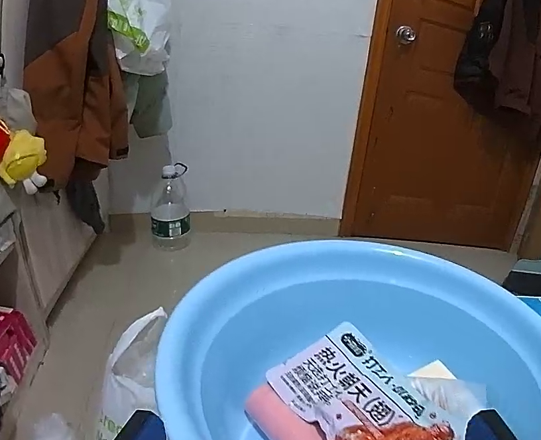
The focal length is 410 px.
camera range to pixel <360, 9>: 137.9 centimetres.
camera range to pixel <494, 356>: 25.6 centimetres.
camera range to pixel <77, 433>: 79.4 centimetres.
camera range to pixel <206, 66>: 146.2 centimetres.
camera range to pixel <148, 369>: 64.7 centimetres.
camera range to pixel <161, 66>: 112.2 centimetres.
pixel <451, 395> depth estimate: 22.3 centimetres.
